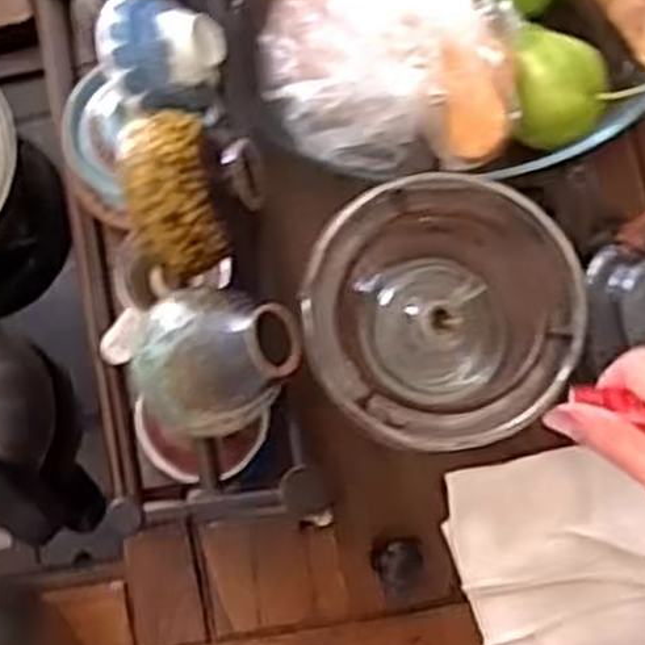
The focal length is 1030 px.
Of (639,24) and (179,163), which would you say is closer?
(179,163)

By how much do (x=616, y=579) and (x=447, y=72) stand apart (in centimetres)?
33.5

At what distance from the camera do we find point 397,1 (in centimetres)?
66.5

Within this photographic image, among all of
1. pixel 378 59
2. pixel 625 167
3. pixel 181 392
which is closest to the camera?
pixel 181 392

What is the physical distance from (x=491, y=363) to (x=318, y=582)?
0.606 feet

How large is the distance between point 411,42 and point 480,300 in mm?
172

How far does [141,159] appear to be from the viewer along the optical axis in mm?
487

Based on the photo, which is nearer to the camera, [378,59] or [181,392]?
[181,392]

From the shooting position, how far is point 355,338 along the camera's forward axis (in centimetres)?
67.4

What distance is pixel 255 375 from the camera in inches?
19.01

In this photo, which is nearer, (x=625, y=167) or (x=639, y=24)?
(x=639, y=24)

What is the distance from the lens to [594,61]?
0.677 meters

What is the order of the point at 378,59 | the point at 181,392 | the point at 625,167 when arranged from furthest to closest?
the point at 625,167 → the point at 378,59 → the point at 181,392

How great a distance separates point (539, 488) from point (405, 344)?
0.123 m

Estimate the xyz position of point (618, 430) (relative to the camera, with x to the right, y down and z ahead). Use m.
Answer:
(0.132, 0.049, 0.485)

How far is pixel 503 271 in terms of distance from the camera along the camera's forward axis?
0.712m

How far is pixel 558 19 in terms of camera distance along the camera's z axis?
0.744m

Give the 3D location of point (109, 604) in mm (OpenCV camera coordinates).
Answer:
(-144, 192, 691)

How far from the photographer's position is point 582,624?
678 millimetres

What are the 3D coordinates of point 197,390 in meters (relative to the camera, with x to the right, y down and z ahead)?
(-0.059, 0.032, 0.483)

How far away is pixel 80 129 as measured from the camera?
64.0 cm

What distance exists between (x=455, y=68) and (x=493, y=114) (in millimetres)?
37

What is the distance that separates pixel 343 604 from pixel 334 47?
14.25 inches
